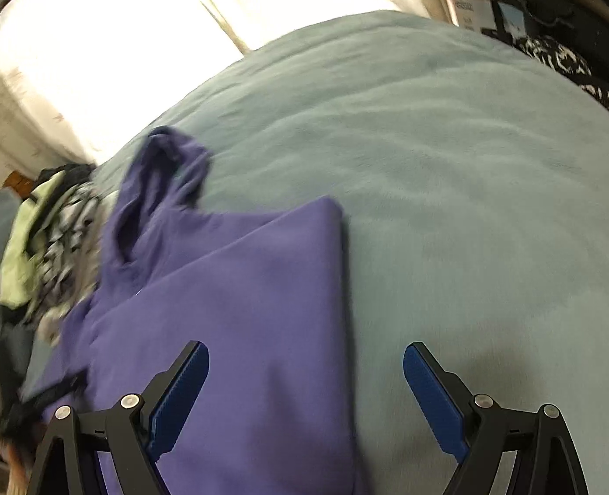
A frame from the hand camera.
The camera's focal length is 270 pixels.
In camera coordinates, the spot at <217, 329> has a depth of 23.2 centimetres.
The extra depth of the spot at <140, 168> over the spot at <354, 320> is 22.5 centimetres.
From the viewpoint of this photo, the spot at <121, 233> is 39.3 centimetres away.
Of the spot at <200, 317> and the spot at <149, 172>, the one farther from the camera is the spot at <149, 172>.
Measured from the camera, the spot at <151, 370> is 25.2 centimetres away.
